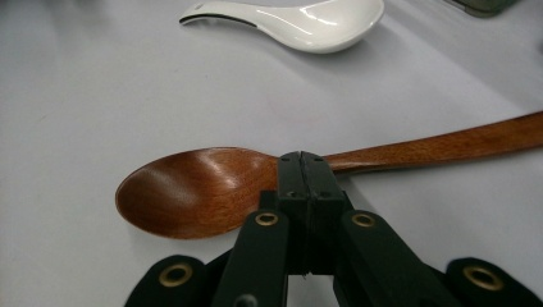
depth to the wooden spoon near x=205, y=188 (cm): 9.9
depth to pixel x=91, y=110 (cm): 16.8
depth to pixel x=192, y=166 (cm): 10.2
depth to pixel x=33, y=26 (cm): 23.2
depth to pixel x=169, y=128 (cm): 14.9
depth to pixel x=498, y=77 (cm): 12.8
